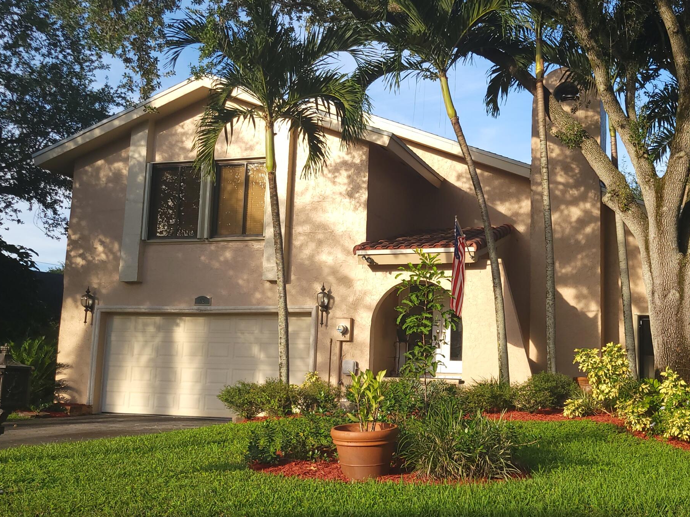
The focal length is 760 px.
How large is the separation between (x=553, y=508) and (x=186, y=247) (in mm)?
11282

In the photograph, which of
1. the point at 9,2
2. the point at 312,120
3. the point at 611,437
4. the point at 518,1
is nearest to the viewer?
the point at 611,437

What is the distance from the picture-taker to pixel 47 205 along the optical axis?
929 inches

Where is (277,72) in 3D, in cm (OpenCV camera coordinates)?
(-105, -297, 1226)

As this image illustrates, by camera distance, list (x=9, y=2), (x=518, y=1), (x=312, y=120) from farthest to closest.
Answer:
(x=9, y=2) → (x=312, y=120) → (x=518, y=1)

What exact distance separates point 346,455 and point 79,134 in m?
11.6

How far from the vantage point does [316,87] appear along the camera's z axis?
1246 cm

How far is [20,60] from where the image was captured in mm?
20750

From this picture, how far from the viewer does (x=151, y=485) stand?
285 inches

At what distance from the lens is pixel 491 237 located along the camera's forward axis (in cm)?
1259

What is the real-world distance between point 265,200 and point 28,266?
9154 millimetres

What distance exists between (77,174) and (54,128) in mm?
6149

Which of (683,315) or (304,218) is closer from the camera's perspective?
(683,315)

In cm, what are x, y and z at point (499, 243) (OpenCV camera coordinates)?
(300, -28, 1441)

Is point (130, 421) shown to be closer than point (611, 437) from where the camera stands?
No

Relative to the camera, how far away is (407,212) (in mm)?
16280

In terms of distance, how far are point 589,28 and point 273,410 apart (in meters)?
7.59

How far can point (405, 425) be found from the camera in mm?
7759

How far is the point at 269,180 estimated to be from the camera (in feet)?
42.3

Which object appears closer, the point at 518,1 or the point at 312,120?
the point at 518,1

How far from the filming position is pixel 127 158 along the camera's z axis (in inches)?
653

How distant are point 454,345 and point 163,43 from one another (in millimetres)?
7723

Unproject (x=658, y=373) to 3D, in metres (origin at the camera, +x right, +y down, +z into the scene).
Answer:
(4.27, 1.57, 9.90)
